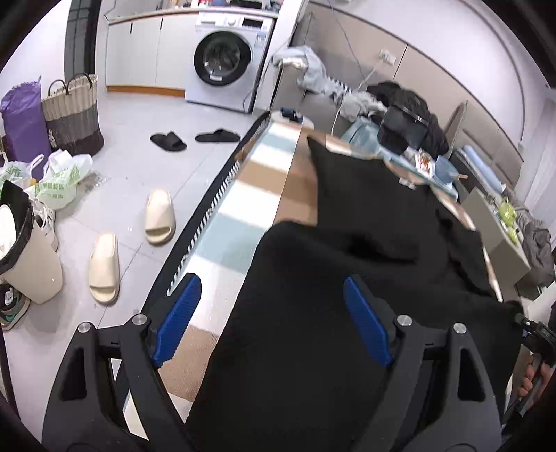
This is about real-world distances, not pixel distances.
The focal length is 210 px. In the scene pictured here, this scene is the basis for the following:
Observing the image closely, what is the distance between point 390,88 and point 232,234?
6.363 ft

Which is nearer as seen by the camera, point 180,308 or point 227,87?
point 180,308

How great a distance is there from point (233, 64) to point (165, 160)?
3.480 ft

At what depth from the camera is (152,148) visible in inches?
43.36

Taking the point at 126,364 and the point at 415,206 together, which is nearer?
the point at 126,364

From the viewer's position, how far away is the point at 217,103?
1.679 metres

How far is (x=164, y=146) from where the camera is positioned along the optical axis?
3.617 ft

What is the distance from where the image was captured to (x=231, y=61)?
55.23 inches

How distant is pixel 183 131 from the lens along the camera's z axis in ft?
4.263

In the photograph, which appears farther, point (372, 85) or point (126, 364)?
point (372, 85)

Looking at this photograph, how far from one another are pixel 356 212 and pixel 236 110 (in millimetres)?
1773

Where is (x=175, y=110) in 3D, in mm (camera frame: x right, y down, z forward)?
(-825, -921, 1529)

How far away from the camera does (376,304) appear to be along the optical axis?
7.9 cm

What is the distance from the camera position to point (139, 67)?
5.027ft

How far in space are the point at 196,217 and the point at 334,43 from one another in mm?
2123

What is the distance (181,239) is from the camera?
746 mm

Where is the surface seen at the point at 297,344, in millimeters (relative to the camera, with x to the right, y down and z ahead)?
(23, 107, 157)

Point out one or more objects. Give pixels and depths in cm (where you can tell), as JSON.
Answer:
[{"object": "bin", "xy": [24, 250]}, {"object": "checked table", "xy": [257, 194], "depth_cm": 29.6}, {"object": "cluttered side table", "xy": [427, 167], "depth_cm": 88.9}]
